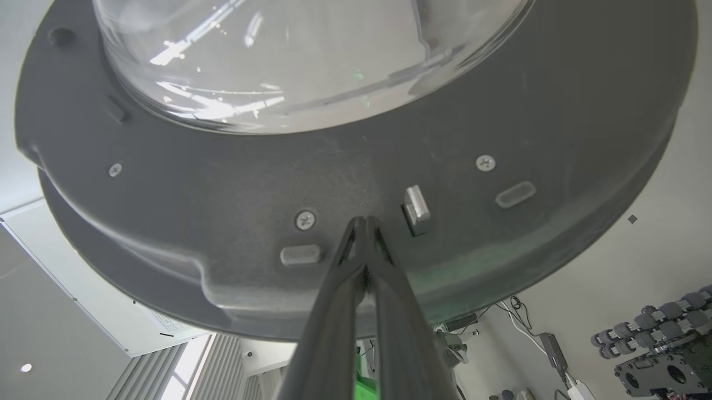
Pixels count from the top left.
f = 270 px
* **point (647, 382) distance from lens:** 0.574 m.
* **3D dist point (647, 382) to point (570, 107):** 0.822 m.
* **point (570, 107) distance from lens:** 0.141 m.
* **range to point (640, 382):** 0.591 m.
